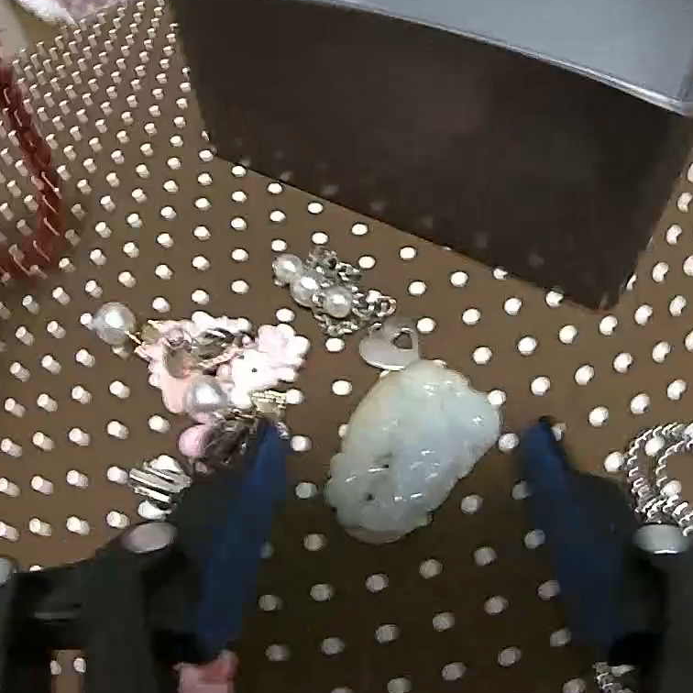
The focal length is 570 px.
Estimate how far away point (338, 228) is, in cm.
16.6
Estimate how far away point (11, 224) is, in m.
0.17
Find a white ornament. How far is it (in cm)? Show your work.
Pixel: (415, 435)
Edge pixels: (355, 411), (449, 490)
Size in the image = √((449 − 355)² + (490 − 411)²) = 123 px
Actual size ≈ 2.7 cm
Distance = focal length × actual size / size in the image = 570 × 2.7 / 123 = 12.5 cm
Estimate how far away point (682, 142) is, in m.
0.10
